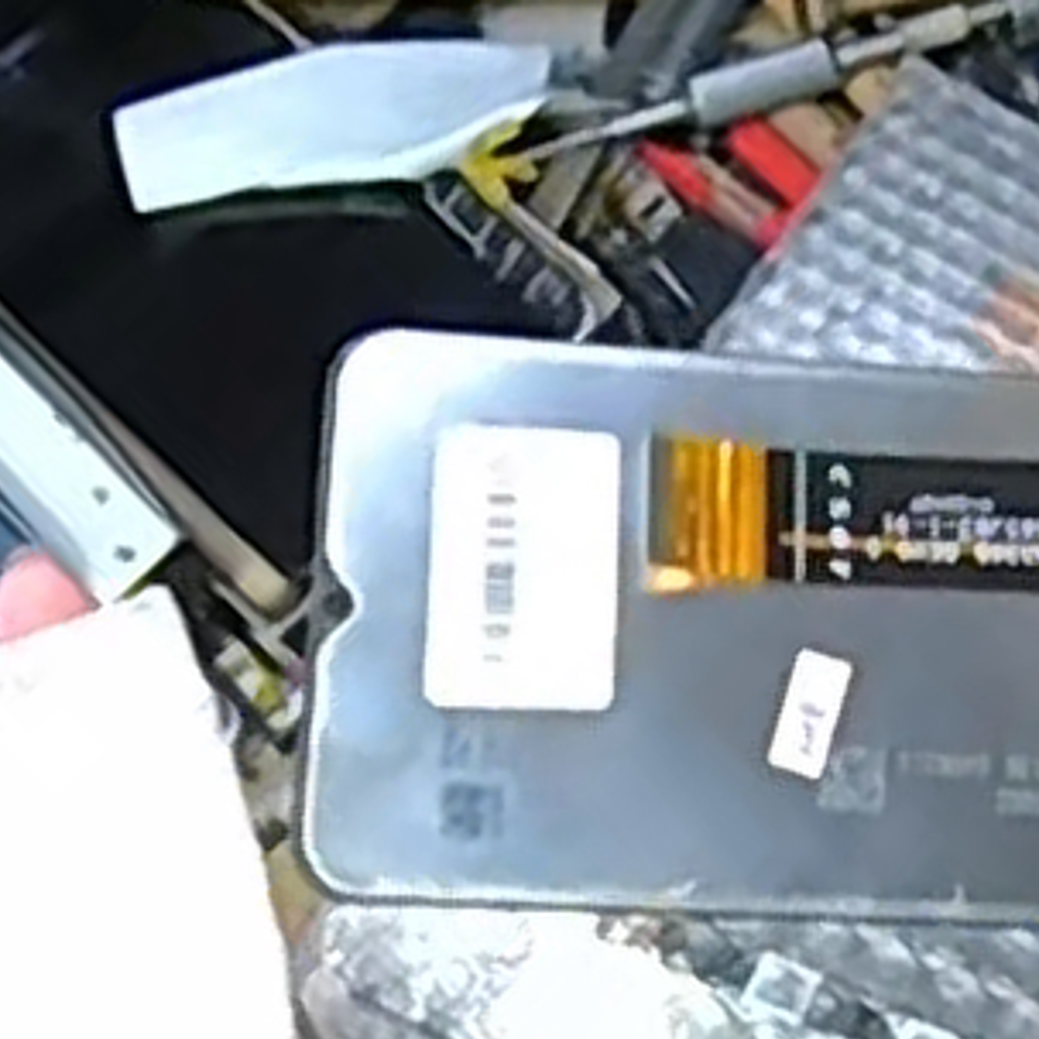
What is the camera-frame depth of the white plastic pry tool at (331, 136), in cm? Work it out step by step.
Edges: (113, 144), (548, 91)
Physical size parallel to the image plane ≈ 9.4 cm
Apparent size = √((548 − 113)² + (144 − 91)²) = 438 px
Focal length ≈ 2230 px
Depth = focal length × physical size ÷ apparent size = 2230 × 9.4 ÷ 438 = 47.9 cm
